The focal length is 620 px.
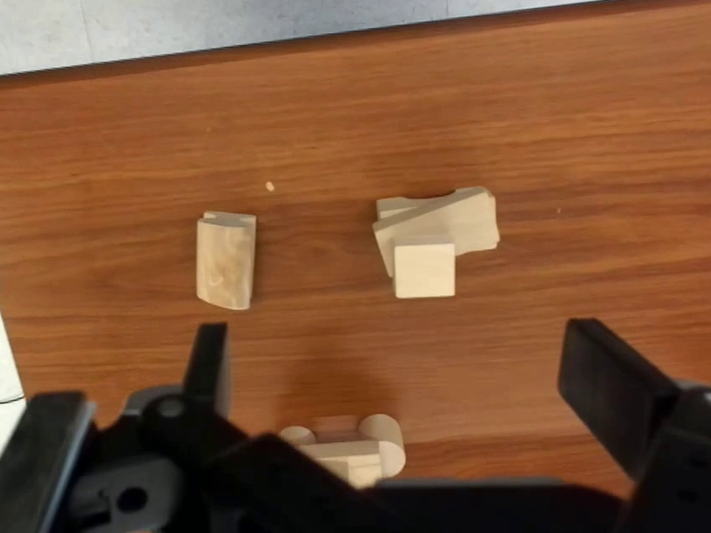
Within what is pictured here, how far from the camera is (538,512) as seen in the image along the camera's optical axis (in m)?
0.093

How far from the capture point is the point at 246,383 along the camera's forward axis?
41.8 cm

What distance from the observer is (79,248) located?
0.384 metres

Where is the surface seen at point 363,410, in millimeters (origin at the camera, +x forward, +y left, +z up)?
(433, -5, -101)

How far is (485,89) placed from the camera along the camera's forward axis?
36.2 centimetres

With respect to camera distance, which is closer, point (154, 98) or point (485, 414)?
point (154, 98)

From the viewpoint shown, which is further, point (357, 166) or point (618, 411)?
point (357, 166)

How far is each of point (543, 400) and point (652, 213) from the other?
139 mm

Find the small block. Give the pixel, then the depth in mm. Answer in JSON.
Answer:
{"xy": [425, 270], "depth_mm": 344}

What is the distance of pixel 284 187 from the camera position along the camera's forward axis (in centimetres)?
38.0

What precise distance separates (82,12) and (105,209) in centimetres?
85.9

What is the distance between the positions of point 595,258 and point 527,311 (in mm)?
52

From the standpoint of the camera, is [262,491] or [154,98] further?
[154,98]

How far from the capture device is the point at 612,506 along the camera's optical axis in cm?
9.5

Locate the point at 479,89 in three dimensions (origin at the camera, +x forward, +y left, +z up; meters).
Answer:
(0.362, -0.069, 0.101)

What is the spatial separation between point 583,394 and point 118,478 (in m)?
0.110

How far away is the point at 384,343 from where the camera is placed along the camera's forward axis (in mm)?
410

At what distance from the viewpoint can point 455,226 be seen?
0.345 meters

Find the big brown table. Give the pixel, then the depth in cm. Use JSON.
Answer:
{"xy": [640, 166], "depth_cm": 37.9}
